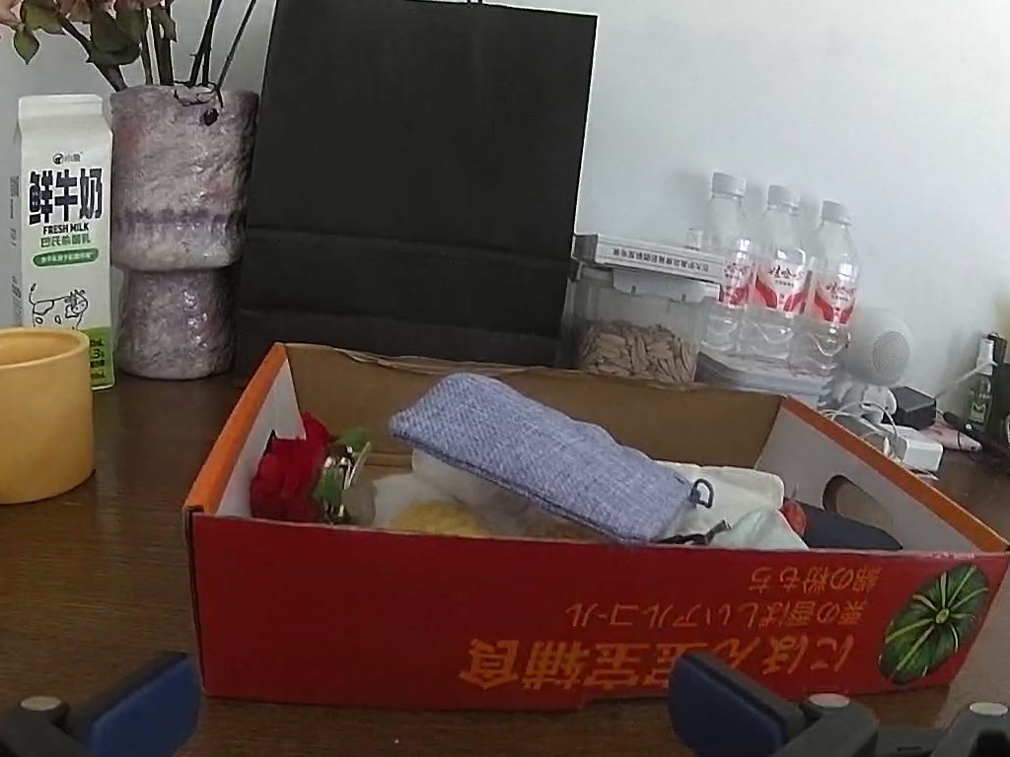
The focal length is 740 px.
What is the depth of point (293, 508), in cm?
26.4
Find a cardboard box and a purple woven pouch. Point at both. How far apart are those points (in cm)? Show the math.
Cardboard box: at (360, 617), depth ≈ 22.3 cm
Purple woven pouch: at (480, 426), depth ≈ 25.2 cm
Difference in the image plane ≈ 7.2 cm
Depth difference = 25.2 - 22.3 = 2.9 cm
Total distance = √(difference in the image plane² + depth difference²) = √(7.2² + 2.9²) = 7.8 cm
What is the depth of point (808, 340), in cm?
64.8
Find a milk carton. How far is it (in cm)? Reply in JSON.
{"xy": [64, 136], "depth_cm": 45.0}
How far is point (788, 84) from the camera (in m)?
0.596
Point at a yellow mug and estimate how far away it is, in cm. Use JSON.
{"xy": [9, 430], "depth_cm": 32.9}
